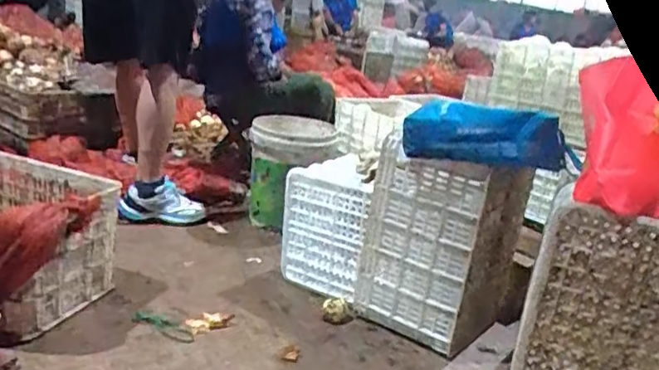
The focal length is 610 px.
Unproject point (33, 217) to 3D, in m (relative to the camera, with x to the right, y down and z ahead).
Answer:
(-0.568, 0.063, 1.165)

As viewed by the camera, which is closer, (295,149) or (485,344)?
(485,344)

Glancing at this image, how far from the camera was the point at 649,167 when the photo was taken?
3.450 feet

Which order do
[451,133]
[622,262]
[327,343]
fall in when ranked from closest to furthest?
[622,262]
[451,133]
[327,343]

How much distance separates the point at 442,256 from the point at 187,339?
0.61 meters

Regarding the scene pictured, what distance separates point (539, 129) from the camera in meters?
1.23

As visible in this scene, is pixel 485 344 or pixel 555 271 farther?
pixel 485 344

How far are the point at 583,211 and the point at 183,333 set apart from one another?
890 mm

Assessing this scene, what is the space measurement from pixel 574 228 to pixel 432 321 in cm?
45.1

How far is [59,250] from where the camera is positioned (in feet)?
4.26

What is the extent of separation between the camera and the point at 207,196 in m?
2.06

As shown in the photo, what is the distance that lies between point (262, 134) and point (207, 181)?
282 mm

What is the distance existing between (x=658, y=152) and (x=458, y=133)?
0.36m

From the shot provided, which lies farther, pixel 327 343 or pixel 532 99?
pixel 532 99

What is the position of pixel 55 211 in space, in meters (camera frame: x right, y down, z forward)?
(-0.545, 0.054, 1.207)

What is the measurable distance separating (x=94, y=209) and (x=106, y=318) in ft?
0.82

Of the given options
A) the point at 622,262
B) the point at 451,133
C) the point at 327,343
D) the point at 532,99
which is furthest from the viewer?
the point at 532,99

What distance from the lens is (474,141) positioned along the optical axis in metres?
1.23

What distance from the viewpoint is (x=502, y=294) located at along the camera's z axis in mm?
1551

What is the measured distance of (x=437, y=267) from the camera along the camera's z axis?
1.37m

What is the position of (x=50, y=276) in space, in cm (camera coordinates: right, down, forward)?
(-61.4, 20.2, 133.6)

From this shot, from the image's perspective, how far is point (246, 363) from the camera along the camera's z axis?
129.1cm

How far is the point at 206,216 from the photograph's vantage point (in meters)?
1.97
